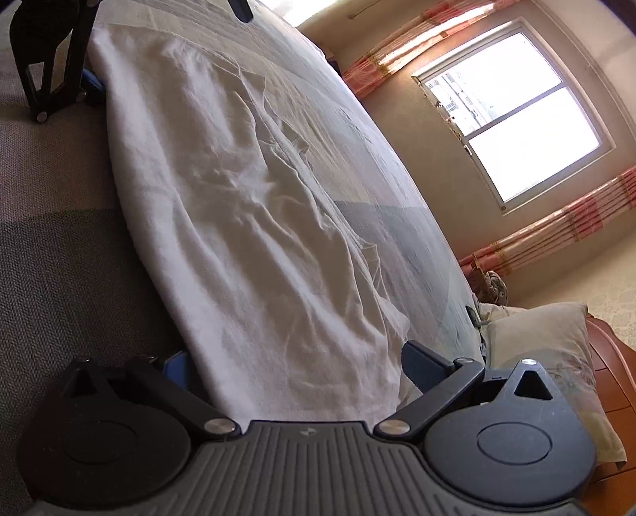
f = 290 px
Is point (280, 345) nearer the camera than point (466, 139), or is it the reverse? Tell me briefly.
point (280, 345)

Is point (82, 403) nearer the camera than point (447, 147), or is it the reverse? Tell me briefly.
point (82, 403)

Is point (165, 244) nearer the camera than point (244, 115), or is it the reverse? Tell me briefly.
point (165, 244)

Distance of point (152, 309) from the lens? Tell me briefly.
12 cm, roughly.

